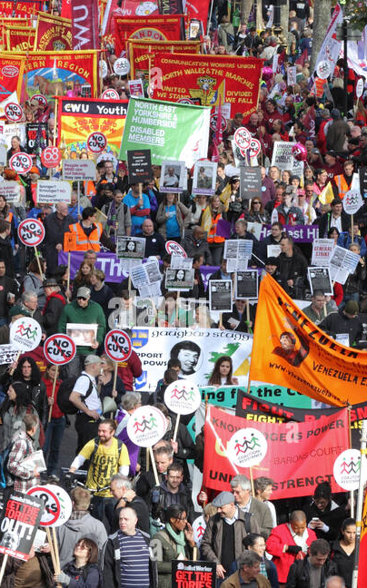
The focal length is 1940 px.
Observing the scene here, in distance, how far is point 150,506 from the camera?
16.0 m

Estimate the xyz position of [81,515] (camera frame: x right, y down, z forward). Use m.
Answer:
(-0.76, 1.66, 14.43)

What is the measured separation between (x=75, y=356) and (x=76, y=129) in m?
9.72

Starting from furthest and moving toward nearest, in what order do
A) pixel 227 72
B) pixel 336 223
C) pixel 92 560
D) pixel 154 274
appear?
pixel 227 72 > pixel 336 223 > pixel 154 274 > pixel 92 560

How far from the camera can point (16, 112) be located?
31.1 meters

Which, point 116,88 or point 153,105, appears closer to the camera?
point 153,105

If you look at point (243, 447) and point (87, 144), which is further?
point (87, 144)

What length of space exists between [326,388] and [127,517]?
3.31 m

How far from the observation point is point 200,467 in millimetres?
16760

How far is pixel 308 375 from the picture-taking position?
17.1 metres

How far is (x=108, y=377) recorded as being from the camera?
19.0 m

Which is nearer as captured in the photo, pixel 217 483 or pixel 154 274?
pixel 217 483

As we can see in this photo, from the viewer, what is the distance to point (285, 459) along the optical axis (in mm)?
15384

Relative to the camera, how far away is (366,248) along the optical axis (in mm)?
24848

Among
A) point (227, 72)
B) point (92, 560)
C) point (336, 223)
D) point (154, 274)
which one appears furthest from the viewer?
point (227, 72)

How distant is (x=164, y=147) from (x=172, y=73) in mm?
5001

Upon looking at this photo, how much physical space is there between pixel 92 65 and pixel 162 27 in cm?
314

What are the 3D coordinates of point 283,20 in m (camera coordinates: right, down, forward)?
(3.14, -8.56, 61.05)

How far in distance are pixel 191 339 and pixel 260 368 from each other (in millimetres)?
1085

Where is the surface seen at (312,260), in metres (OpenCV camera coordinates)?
(1.57, -0.40, 23.61)

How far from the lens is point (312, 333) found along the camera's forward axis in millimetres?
16999

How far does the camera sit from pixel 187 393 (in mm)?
16748

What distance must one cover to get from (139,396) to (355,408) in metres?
2.11
